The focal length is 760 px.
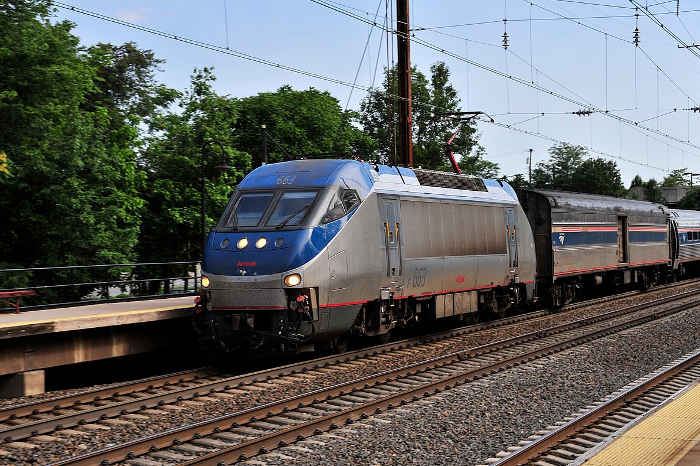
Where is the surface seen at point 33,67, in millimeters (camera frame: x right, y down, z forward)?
(-10357, -5424, 25029)

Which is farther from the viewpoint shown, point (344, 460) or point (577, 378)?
point (577, 378)

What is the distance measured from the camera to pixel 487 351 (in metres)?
15.1

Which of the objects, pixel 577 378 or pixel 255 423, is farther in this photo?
pixel 577 378

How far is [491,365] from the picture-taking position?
13.1m

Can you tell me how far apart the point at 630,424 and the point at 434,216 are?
324 inches

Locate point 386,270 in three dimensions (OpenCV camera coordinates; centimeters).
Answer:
(69, 70, 1436)

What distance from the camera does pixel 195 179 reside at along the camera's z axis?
114ft

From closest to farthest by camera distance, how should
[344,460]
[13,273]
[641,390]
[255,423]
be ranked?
[344,460] < [255,423] < [641,390] < [13,273]

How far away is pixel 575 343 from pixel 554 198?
27.6 feet

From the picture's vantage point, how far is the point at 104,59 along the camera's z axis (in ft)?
118

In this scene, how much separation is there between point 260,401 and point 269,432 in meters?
1.72

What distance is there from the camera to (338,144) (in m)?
49.5

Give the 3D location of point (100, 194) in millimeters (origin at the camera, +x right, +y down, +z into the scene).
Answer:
(-8635, -1328, 26467)

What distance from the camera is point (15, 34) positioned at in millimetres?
25115

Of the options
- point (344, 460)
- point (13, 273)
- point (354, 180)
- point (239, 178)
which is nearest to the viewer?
point (344, 460)

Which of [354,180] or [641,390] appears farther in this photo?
[354,180]

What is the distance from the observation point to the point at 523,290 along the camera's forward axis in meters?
20.7

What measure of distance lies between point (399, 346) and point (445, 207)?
3.26 metres

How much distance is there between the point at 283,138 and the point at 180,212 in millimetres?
16114

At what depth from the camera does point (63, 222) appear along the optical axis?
83.4ft

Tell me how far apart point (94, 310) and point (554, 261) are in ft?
45.2

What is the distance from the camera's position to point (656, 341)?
54.0 ft
